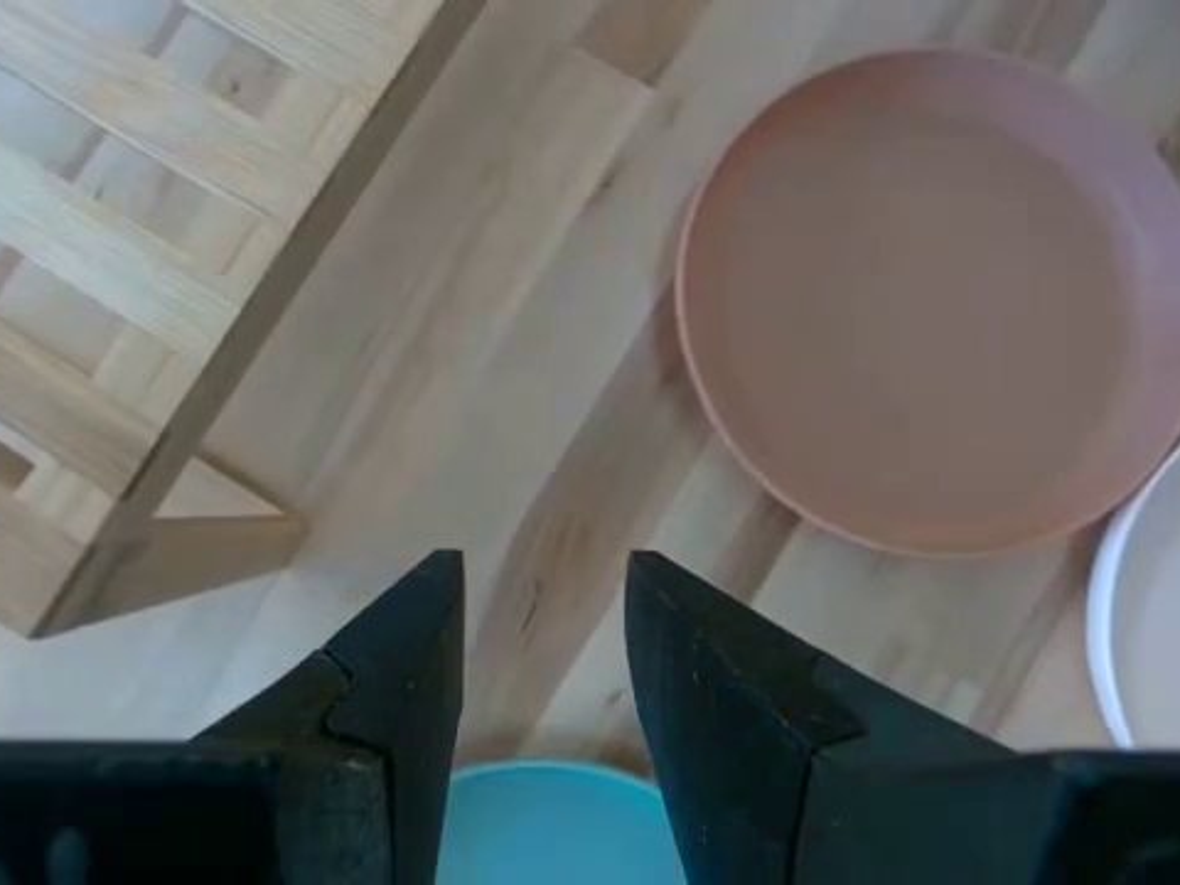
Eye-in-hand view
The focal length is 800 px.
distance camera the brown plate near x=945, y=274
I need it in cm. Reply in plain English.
The camera is separated from the brown plate near x=945, y=274 by 30.4 centimetres.

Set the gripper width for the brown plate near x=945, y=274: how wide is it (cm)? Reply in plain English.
The real width of the brown plate near x=945, y=274 is roughly 18.9 centimetres.

